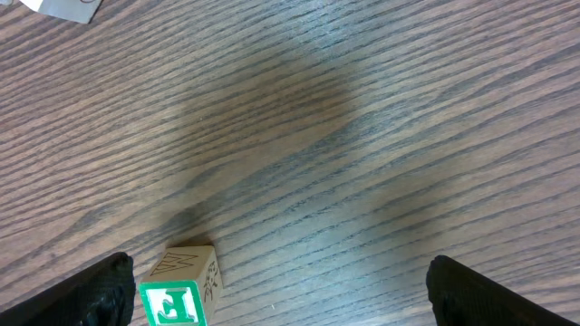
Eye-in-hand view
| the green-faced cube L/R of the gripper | Left. |
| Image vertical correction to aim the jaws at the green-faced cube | Down. |
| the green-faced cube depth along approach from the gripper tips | 0.030 m. |
